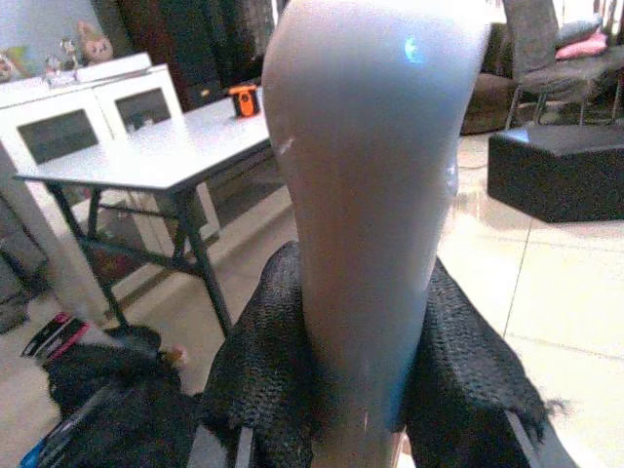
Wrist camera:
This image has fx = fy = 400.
- larger camera distance the spot at (87, 397) or the spot at (101, 286): the spot at (101, 286)
- closer to camera (the spot at (281, 292) vs the spot at (69, 398)): the spot at (281, 292)
- the spot at (326, 369) depth value: 6.6 cm
- farther from viewpoint the spot at (106, 344) vs the spot at (250, 147): the spot at (106, 344)
- real distance the spot at (281, 292) to the spot at (87, 397): 103.0 cm
- est. distance the spot at (106, 344) to the spot at (326, 369): 106.7 cm
- straight-line distance the spot at (69, 398) to the spot at (101, 286): 39.1 cm
